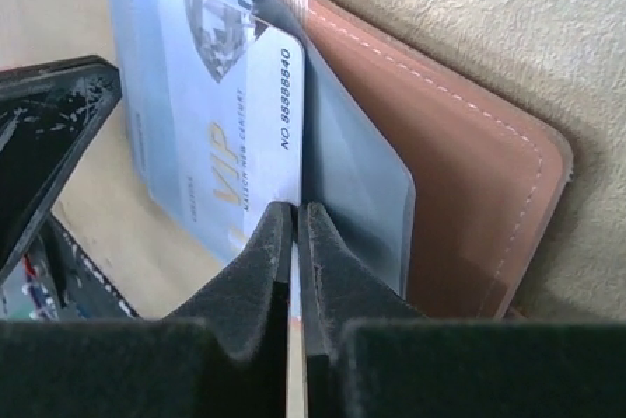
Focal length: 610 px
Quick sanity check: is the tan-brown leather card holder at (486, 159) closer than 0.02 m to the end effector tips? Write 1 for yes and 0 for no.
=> 0
